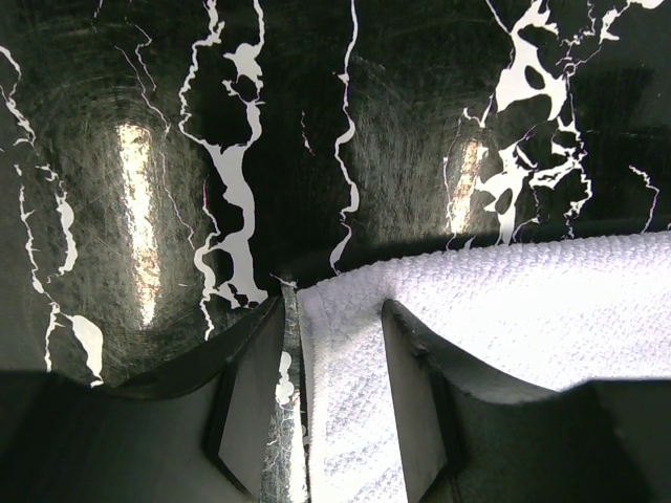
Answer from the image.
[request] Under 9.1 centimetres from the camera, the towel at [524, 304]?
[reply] no
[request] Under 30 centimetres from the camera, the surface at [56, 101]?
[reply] yes
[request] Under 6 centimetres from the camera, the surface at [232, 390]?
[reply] no
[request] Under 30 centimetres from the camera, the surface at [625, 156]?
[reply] yes
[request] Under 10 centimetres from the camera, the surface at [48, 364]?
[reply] no
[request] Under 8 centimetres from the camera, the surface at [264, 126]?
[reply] no
